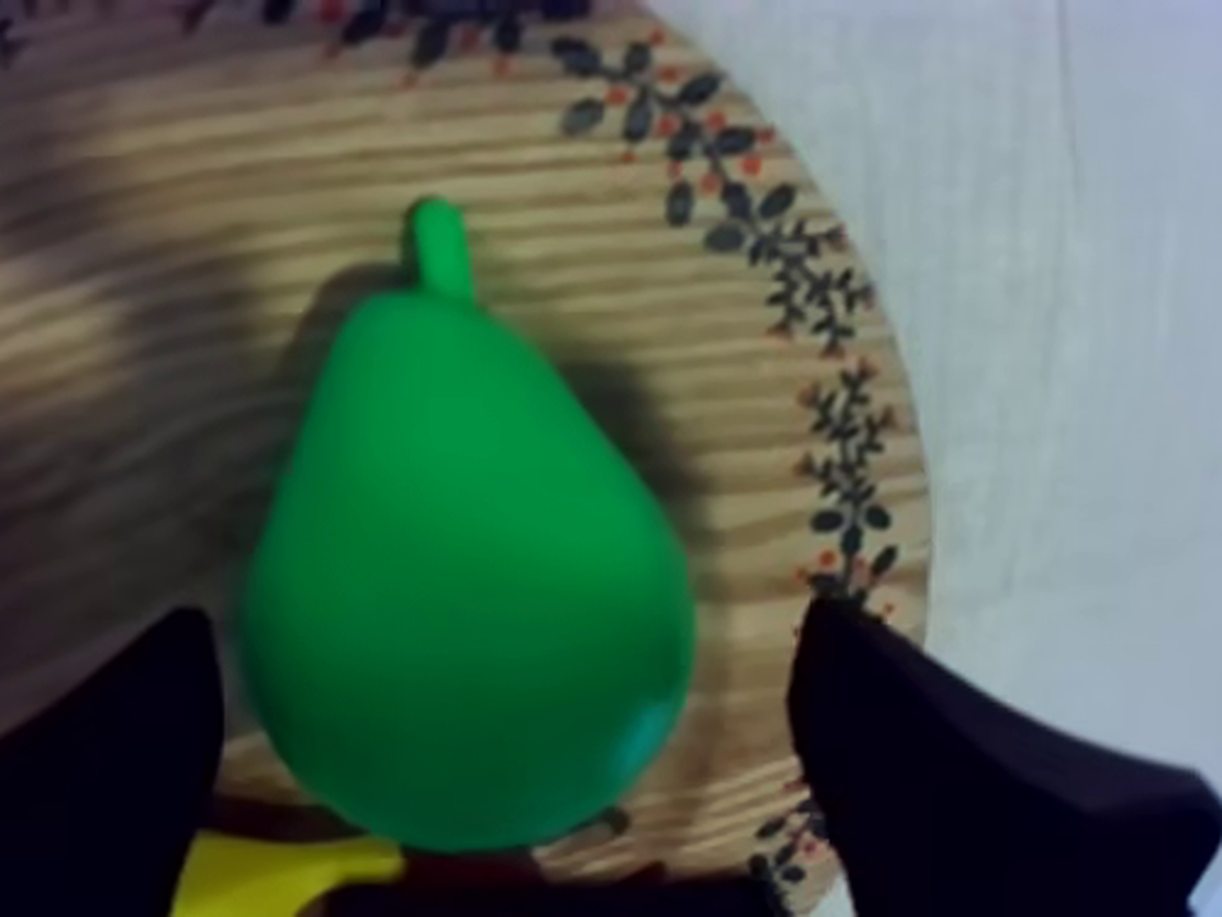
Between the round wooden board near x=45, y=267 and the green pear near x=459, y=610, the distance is 4 inches.
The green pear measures 3 inches across.
